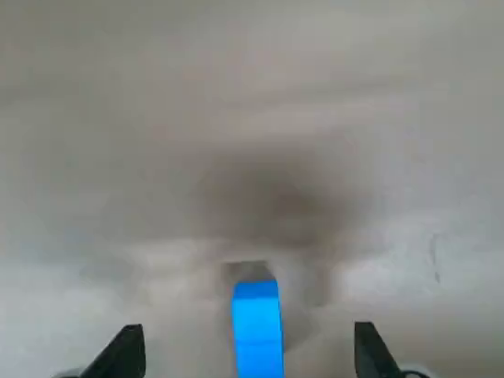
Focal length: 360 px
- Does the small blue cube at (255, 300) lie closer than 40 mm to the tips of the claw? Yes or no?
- Yes.
